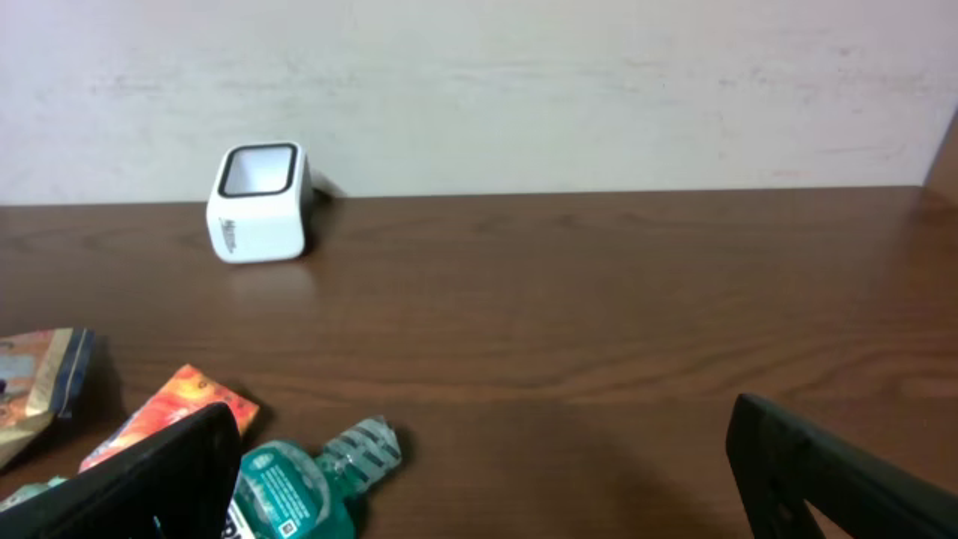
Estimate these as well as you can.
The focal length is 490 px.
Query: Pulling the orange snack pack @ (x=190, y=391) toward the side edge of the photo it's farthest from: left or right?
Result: right
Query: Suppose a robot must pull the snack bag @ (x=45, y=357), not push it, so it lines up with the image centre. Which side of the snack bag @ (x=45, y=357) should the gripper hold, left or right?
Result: right
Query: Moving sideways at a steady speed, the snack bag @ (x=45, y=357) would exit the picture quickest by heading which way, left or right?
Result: left
